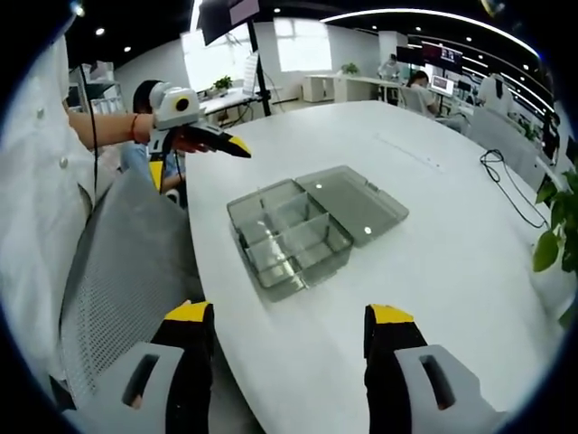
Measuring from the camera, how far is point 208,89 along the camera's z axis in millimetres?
2525

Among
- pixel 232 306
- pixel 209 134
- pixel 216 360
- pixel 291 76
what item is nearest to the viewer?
pixel 216 360

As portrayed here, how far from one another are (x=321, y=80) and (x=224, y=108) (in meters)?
4.312

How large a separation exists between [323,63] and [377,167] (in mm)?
5456

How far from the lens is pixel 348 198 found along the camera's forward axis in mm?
297

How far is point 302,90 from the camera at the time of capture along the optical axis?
4.244 meters

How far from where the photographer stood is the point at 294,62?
3.689m

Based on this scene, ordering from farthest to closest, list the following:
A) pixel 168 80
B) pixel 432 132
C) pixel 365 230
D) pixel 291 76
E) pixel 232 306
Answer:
1. pixel 291 76
2. pixel 168 80
3. pixel 432 132
4. pixel 365 230
5. pixel 232 306

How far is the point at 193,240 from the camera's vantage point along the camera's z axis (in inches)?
11.99

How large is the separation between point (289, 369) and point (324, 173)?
31.2 cm

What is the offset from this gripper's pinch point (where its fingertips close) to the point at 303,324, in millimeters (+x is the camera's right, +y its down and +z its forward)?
(12, 54, 68)

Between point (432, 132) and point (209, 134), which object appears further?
point (432, 132)

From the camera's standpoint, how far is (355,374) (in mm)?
142

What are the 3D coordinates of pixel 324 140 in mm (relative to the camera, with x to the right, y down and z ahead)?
(105, -240, 528)

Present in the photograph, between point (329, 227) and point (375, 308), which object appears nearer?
point (375, 308)

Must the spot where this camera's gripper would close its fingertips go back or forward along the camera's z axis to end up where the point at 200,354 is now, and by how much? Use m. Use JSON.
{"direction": "back", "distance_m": 0.044}

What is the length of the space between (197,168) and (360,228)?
48.3 cm

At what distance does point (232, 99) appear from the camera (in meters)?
0.806

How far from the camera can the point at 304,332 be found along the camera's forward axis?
0.611 feet

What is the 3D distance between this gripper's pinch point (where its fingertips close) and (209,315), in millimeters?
66

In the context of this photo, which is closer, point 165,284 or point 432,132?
point 165,284

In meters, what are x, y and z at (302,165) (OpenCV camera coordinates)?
(0.031, -0.132, 0.434)

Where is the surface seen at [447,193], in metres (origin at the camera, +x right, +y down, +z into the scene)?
(0.348, -0.060, 0.312)

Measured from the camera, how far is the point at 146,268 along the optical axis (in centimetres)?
20.3

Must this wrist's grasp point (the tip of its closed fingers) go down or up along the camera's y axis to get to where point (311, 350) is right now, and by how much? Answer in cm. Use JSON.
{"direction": "down", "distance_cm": 7.7}

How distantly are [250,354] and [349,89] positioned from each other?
4128 millimetres

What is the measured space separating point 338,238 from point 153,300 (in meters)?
0.253
